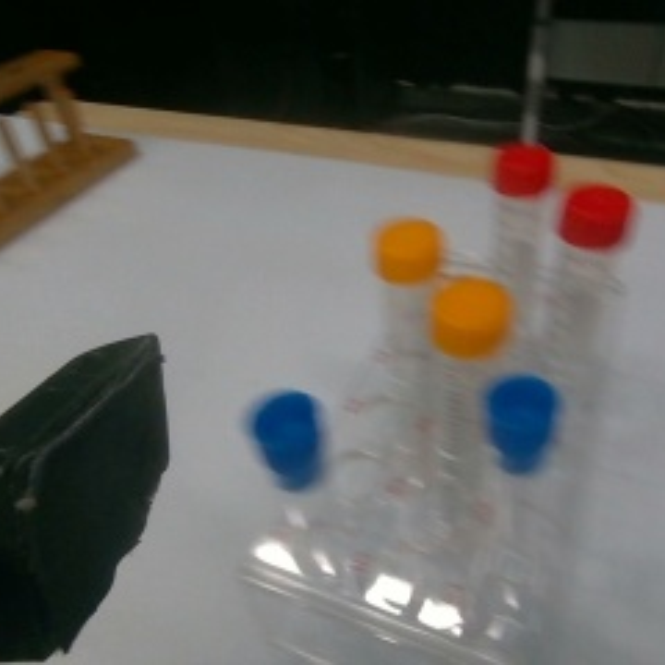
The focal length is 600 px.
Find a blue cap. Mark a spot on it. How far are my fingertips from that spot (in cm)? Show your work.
Where the fingertips would meet: pixel (412, 378), depth ≈ 11.2 cm
Blue cap: pixel (522, 405), depth ≈ 13.1 cm
Ahead = object depth - fingertip depth = 13.1 - 11.2 = 1.9 cm
Right of the fingertips ≈ 2.5 cm
Down from the fingertips ≈ 0.7 cm
Straight-line distance = sqrt(ahead^2 + right^2 + down^2) = sqrt(1.9^2 + 2.5^2 + 0.7^2) = 3.2 cm
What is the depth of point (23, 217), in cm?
43.1
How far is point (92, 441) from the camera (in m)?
0.069
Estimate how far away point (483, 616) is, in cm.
14.6
